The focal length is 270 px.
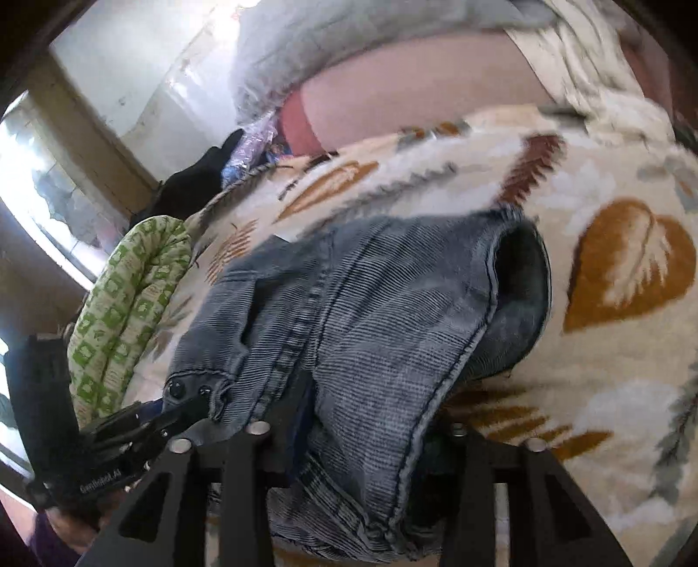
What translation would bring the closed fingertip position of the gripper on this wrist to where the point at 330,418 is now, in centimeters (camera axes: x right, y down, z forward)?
(-0.9, 0.3, -4.1)

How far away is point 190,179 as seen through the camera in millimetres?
586

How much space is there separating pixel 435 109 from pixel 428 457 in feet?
1.51

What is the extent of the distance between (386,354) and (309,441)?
0.144 ft

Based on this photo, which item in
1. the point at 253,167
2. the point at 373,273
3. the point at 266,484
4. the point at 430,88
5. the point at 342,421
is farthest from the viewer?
the point at 253,167

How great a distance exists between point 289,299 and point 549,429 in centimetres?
15.5

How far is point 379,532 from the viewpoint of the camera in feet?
0.20

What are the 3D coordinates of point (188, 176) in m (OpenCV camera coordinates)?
(-0.465, -0.366, 0.583)

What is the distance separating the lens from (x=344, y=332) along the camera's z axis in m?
0.11

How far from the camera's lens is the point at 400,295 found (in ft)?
0.35

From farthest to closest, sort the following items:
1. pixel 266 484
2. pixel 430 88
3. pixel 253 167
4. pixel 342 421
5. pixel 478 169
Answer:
pixel 253 167 → pixel 430 88 → pixel 478 169 → pixel 342 421 → pixel 266 484

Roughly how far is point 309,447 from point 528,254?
0.390 ft

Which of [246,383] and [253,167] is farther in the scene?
[253,167]

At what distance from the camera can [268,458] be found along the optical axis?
2.64 inches

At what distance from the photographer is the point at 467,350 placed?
79mm

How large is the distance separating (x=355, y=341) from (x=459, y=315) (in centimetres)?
4.0

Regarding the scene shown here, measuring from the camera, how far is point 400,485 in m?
0.06

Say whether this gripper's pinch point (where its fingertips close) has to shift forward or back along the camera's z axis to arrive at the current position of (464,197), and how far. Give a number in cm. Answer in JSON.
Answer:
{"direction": "forward", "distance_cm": 9.0}

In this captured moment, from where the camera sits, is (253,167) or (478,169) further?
(253,167)

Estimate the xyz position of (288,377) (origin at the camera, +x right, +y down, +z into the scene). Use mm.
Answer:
(-30, 32, 118)

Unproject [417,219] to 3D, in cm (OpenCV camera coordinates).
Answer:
(3.1, -4.2, 12.2)

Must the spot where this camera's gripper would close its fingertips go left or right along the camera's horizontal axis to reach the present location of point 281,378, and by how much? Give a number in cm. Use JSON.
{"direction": "left", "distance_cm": 3.5}

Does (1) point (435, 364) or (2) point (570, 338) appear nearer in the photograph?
(1) point (435, 364)

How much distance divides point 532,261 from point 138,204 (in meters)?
1.37

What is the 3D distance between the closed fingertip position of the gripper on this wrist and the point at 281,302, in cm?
5.7

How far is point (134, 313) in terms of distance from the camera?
38.0 centimetres

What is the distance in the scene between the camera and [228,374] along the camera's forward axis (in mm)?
136
